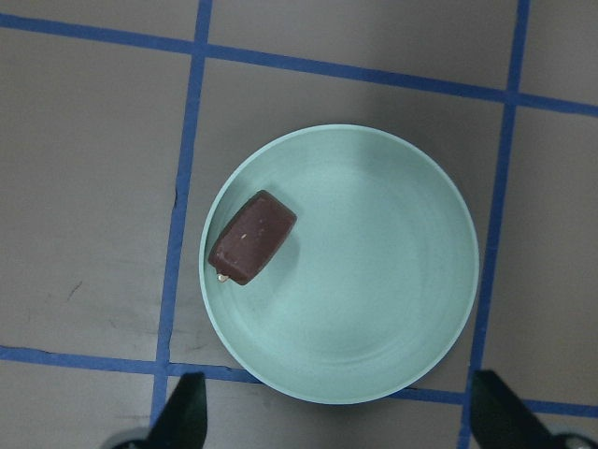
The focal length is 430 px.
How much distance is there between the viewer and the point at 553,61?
0.337 metres

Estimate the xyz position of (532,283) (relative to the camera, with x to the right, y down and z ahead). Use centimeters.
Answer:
(18.2, 4.8, 34.2)

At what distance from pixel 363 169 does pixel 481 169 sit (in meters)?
0.094

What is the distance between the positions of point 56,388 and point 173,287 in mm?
115

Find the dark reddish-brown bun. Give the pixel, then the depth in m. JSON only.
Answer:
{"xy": [249, 236], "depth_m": 0.284}

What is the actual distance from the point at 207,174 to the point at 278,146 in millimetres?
61

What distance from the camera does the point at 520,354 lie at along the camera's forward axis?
344 mm

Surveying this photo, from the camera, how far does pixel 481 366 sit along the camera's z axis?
13.47 inches

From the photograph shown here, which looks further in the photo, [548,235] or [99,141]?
[548,235]

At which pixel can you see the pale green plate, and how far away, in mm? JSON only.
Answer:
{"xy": [374, 310], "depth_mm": 332}

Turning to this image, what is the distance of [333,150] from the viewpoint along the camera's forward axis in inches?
12.51

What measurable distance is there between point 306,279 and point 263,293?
33 mm

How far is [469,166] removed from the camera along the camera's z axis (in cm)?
33.5

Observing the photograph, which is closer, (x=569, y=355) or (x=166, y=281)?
(x=166, y=281)

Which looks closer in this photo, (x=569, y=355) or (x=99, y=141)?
(x=99, y=141)

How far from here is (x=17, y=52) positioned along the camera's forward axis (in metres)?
0.312

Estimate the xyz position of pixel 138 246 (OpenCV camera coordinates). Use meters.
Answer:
(-0.123, 0.017, 0.323)

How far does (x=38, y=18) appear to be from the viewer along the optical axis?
31.2cm

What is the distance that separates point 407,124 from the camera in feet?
1.087
